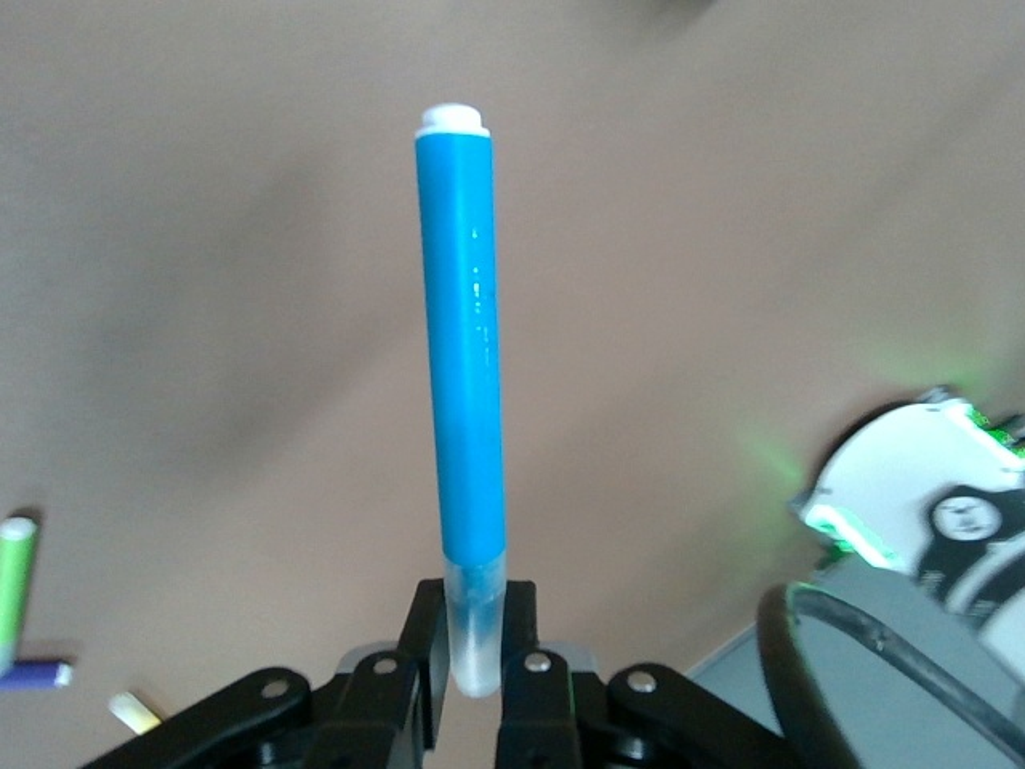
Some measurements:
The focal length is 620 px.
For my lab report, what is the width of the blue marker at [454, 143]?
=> 0.015 m
